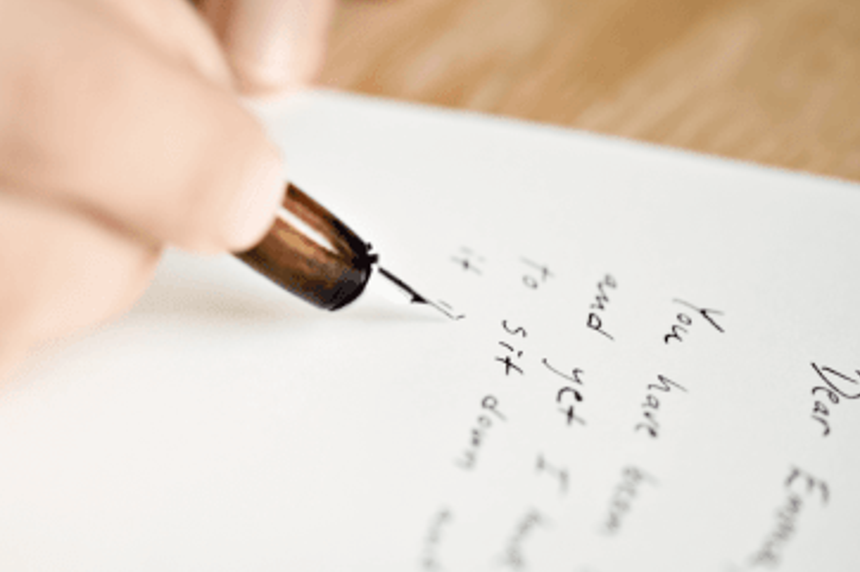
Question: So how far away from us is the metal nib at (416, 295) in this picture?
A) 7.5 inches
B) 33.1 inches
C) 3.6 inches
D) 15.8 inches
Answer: A

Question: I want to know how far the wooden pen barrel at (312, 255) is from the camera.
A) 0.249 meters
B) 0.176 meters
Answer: B

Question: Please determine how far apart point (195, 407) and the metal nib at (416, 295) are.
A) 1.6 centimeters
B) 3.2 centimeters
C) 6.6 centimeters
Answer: B

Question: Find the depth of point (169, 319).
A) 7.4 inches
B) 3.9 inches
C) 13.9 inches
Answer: A

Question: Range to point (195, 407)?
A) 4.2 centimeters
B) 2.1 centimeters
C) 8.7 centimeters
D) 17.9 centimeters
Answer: D

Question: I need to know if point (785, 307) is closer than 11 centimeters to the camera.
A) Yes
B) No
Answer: B

